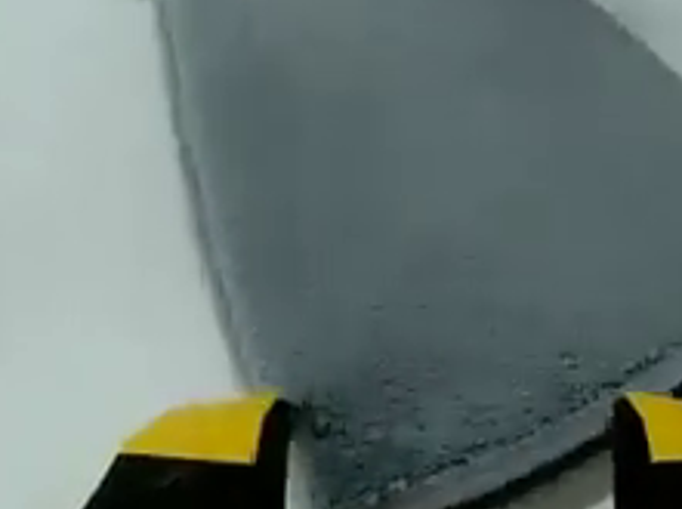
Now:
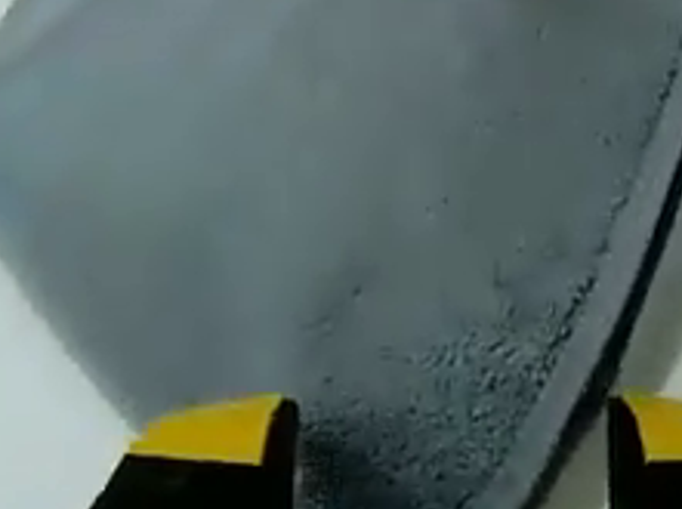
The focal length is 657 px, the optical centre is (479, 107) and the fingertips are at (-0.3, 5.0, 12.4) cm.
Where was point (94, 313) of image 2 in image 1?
[234, 161]
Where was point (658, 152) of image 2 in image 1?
out of view
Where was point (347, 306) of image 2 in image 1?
[450, 270]
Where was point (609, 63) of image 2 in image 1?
out of view
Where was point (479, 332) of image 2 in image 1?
[558, 347]
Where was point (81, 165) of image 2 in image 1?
[293, 36]
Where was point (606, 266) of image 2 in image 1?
[674, 356]
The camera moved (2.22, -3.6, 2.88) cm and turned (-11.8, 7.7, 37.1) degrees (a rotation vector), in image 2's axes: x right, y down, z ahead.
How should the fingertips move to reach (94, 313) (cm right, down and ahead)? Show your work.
Match in image 1: (234, 161)
Lens distortion: too large to triangulate
Depth by eye: about 16.9 cm
Right of the camera: about -11.8 cm
Down from the camera: about 6.3 cm
From the fingertips = (right, down, depth) - fingertips = (-11.8, 6.3, 16.9) - (-0.3, 5.0, 12.4) = (-11.5, 1.3, 4.5) cm
Is that point where the fingertips would close? no
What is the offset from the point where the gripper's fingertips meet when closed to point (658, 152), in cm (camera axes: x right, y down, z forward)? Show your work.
Match in image 1: out of view, so can't triangulate
Depth by eye: about 15.4 cm
Right of the camera = (x - centre x) * depth / focal length = (658 - 479) * 15.4 / 657 = 4.2 cm
Down from the camera = (y - centre y) * depth / focal length = (152 - 107) * 15.4 / 657 = 1.1 cm
From the fingertips = (right, down, depth) - fingertips = (4.2, 1.1, 15.4) - (-0.3, 5.0, 12.4) = (4.5, -3.9, 3.0) cm
Is that point where the fingertips would close? no
